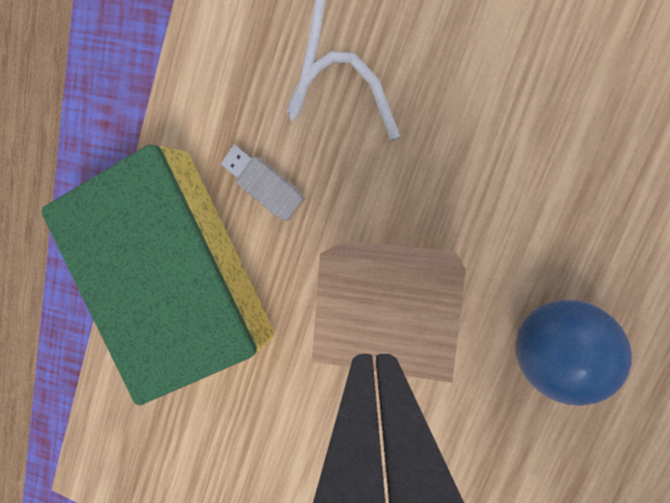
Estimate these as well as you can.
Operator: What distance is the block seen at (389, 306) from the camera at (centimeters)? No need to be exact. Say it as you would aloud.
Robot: seventeen centimetres
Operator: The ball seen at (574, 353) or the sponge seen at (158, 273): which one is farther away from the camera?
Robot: the sponge
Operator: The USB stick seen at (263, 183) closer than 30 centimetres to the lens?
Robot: yes
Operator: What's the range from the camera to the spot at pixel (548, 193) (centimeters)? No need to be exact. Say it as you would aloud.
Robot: twenty centimetres
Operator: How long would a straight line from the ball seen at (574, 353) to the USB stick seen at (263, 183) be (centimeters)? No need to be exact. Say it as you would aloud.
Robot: fifteen centimetres
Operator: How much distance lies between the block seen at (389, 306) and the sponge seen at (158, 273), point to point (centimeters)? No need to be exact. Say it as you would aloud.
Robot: eleven centimetres
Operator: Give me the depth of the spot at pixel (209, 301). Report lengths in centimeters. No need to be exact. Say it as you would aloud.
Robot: twenty-one centimetres
